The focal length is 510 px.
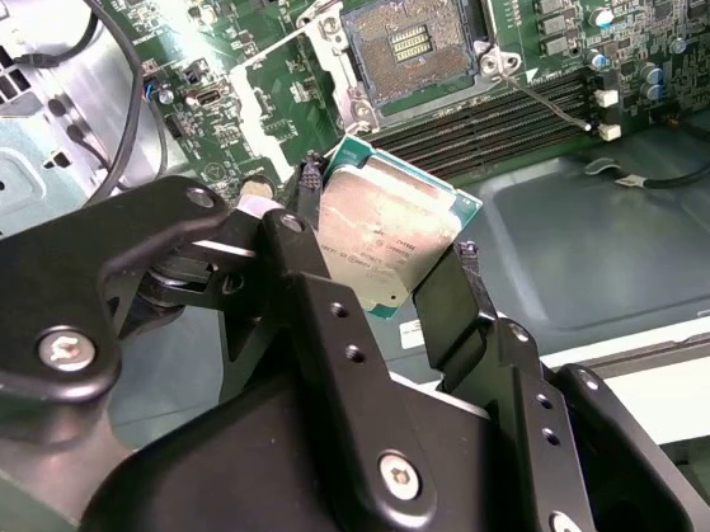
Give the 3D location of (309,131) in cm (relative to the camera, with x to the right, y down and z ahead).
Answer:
(-2.6, -7.7, 28.5)

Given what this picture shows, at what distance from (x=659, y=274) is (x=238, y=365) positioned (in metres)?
0.185

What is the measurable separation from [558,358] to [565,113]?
15.7 cm

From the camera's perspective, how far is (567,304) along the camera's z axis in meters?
0.215

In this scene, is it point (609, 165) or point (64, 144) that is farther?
point (609, 165)

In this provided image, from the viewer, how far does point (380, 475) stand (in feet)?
0.206

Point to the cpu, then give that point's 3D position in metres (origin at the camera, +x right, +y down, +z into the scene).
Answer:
(390,238), at (0.011, -0.008, 0.150)

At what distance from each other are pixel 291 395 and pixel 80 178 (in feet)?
0.611

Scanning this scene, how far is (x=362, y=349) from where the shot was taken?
8.3cm

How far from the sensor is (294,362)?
85mm

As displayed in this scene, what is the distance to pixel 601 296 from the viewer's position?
0.697 feet

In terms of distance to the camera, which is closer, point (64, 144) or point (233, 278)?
point (233, 278)

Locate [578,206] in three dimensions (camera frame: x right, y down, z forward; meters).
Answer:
(0.116, -0.031, 0.262)

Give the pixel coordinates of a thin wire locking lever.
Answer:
(554,108)

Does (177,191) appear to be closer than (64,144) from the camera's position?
Yes

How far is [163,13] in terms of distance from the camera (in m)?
0.247

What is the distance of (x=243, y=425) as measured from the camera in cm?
6.8

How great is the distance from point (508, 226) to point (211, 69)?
0.589 ft

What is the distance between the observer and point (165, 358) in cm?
28.3
